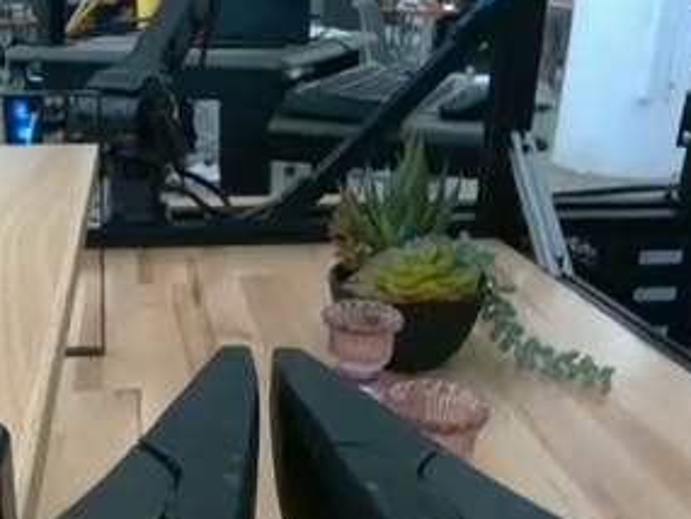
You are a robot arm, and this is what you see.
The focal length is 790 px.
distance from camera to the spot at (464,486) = 7.1 centimeters.
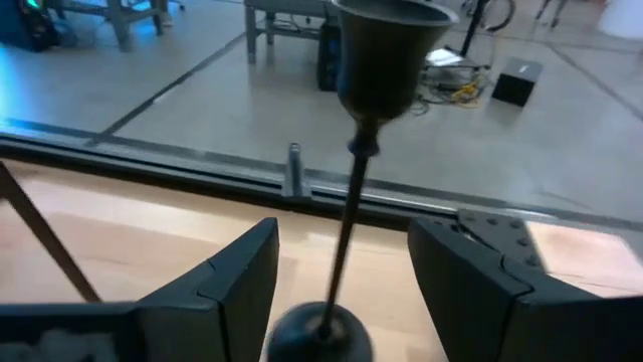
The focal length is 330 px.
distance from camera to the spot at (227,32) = 348.7 centimeters.
